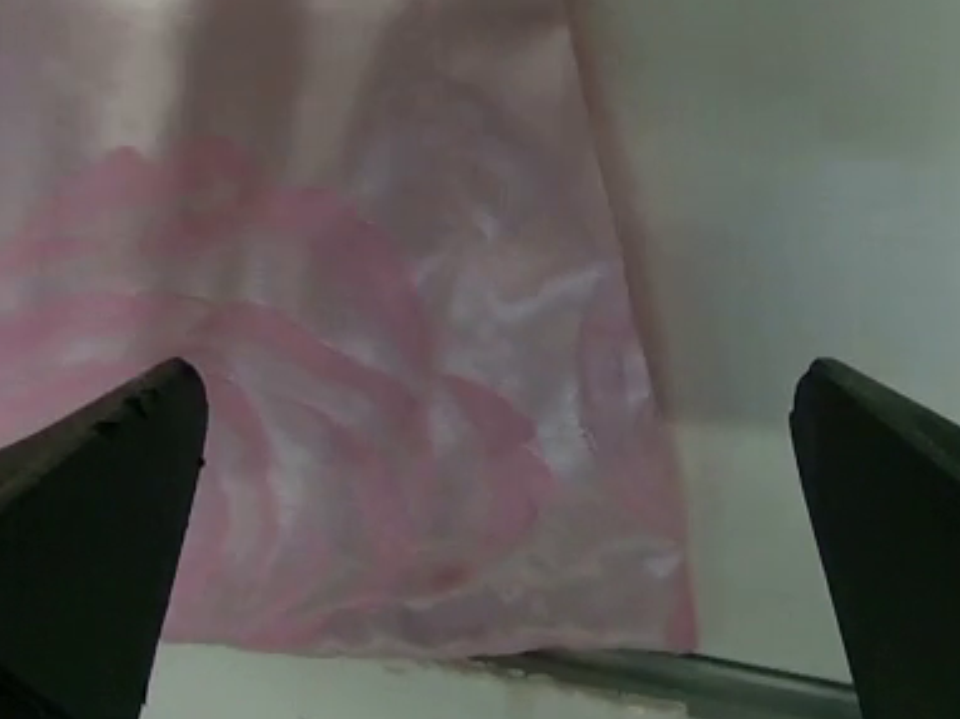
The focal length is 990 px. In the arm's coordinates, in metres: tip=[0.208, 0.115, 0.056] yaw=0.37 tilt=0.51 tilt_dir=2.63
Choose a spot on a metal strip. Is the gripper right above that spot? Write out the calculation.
Metal strip: at (772, 717)
Spot straight below the gripper: (592, 224)
Offset right in the image ≈ 0.048 m
Offset up in the image ≈ -0.143 m
Image right, in the arm's axes = (cos(yaw), sin(yaw)) = (cos(0.37), sin(0.37)) = (0.932, 0.362)
Image up, in the arm's axes = (-sin(yaw), cos(yaw)) = (-0.362, 0.932)
Move = offset right * image right + offset up * image up = 0.048 * (0.932, 0.362) + (-0.143) * (-0.362, 0.932) = (0.097, -0.116) m
New position = tip + move = (0.208, 0.115) + (0.097, -0.116) = (0.305, -0.001) m
Length of the move = sqrt(0.097^2 + (-0.116)^2) = 0.151 m
Lined up (within 0.02 m)? 0.151 >= 0.02, so no
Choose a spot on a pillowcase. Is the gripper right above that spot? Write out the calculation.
Pillowcase: at (149, 114)
Spot straight below the gripper: (592, 224)
Offset right in the image ≈ -0.063 m
Offset up in the image ≈ 0.032 m
Image right, in the arm's axes = (cos(yaw), sin(yaw)) = (cos(0.37), sin(0.37)) = (0.932, 0.362)
Image up, in the arm's axes = (-sin(yaw), cos(yaw)) = (-0.362, 0.932)
Move = offset right * image right + offset up * image up = -0.063 * (0.932, 0.362) + 0.032 * (-0.362, 0.932) = (-0.070, 0.007) m
New position = tip + move = (0.208, 0.115) + (-0.070, 0.007) = (0.138, 0.122) m
Length of the move = sqrt((-0.070)^2 + 0.007^2) = 0.070 m
Lined up (within 0.02 m)? 0.070 >= 0.02, so no
